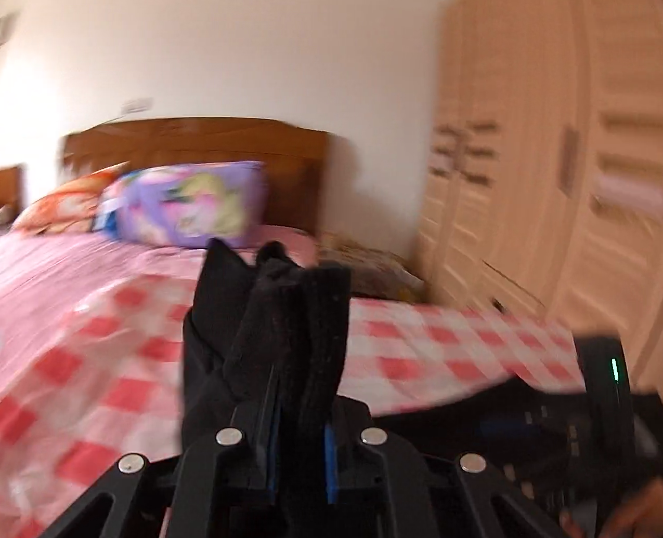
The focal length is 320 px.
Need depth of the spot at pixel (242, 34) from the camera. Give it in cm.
149.3 centimeters
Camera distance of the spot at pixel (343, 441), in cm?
7.6 centimeters
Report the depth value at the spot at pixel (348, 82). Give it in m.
1.649 meters
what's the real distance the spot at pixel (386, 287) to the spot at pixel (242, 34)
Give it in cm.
170.2 centimeters
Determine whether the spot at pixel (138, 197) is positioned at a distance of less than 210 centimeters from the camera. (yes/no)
yes
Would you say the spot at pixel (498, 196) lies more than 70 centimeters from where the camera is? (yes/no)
yes
